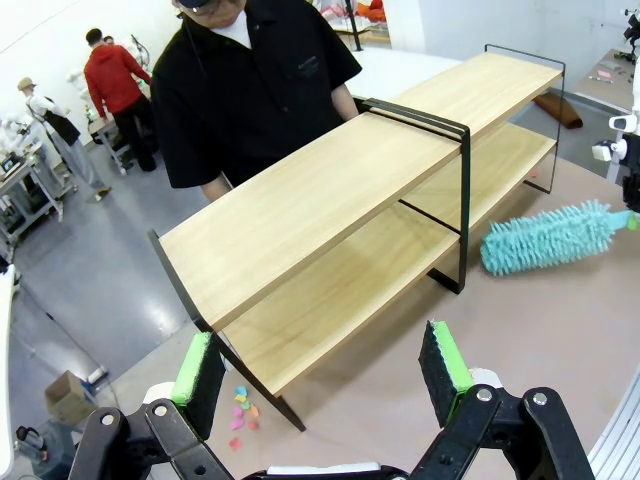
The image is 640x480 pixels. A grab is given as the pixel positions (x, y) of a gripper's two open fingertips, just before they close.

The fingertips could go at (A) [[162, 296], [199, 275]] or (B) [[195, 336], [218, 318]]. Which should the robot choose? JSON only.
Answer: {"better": "A", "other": "off_balance"}

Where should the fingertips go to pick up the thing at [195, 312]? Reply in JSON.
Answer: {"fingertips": [[168, 289], [188, 274]]}

